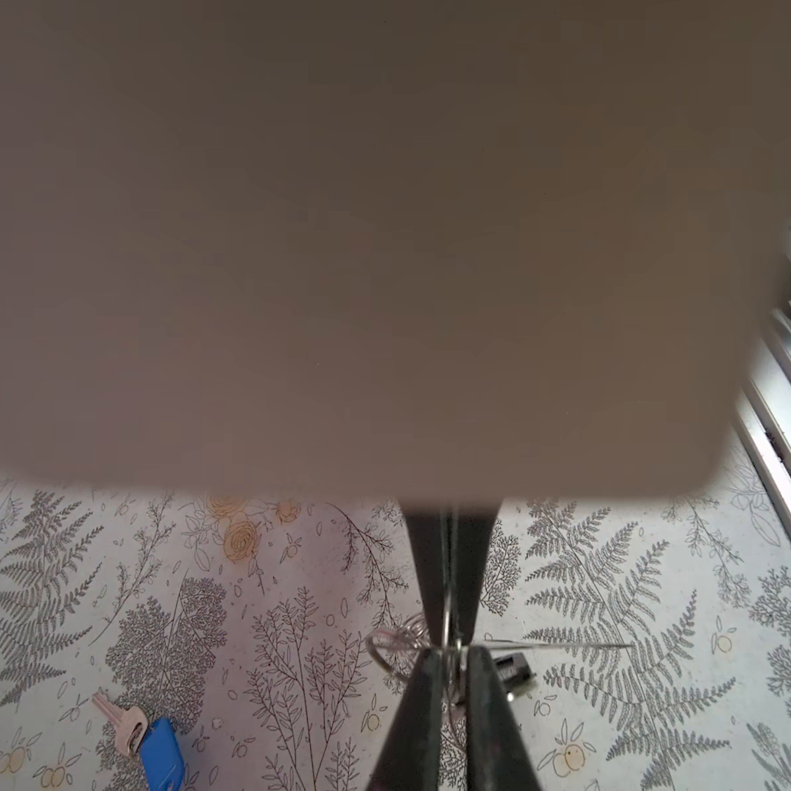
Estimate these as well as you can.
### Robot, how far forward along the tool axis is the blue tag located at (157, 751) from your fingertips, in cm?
That'd be 9.5 centimetres.

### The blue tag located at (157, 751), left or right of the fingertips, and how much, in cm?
About 18.0 centimetres to the left.

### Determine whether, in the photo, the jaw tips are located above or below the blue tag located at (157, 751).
The jaw tips appear above the blue tag located at (157, 751) in the photo.

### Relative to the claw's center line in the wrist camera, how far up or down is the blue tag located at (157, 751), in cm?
20.2 centimetres down relative to the gripper axis.

